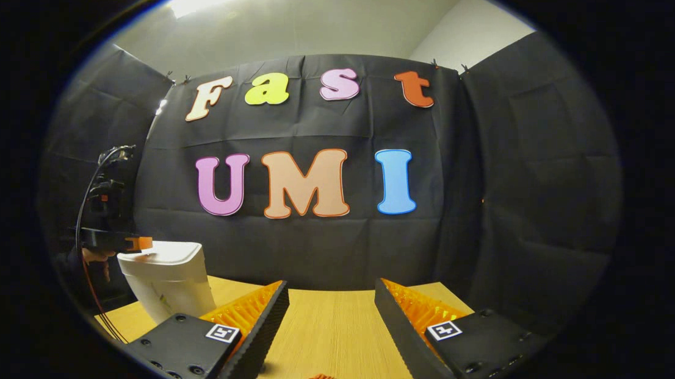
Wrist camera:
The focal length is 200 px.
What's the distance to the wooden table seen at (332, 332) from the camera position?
Around 39.1 cm.

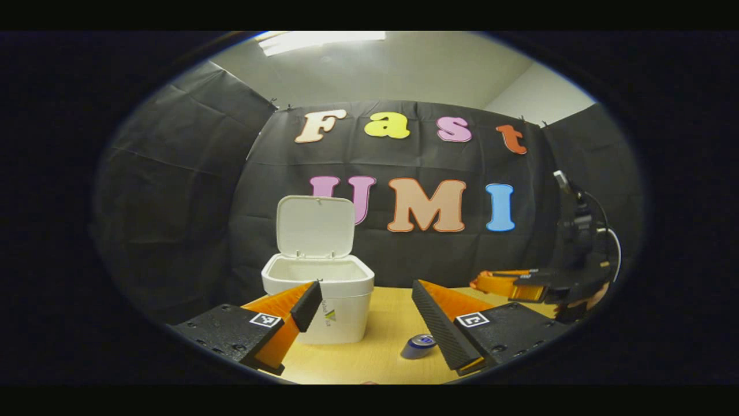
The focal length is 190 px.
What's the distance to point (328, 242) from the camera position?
Around 44.4 cm.

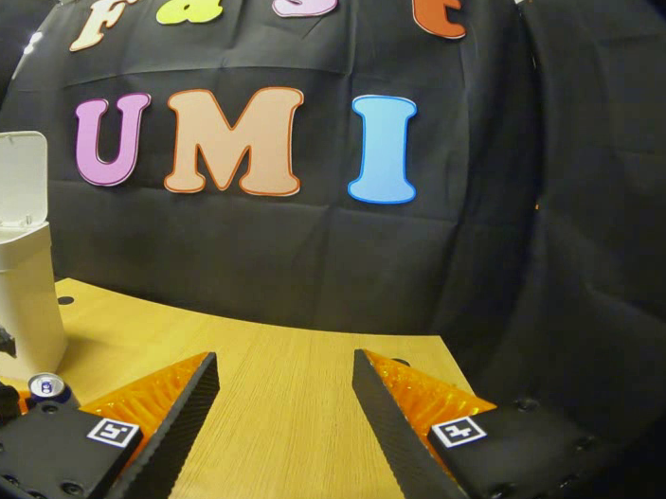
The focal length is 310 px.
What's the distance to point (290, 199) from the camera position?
Around 70.4 cm.

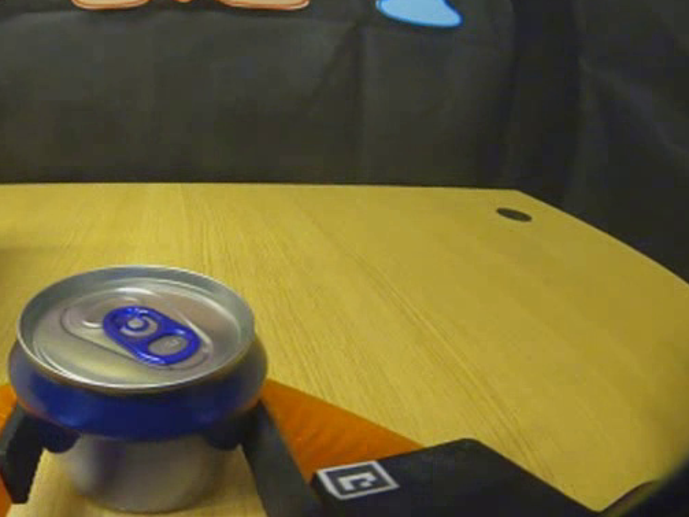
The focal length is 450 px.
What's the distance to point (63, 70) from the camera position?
Around 46.5 cm.

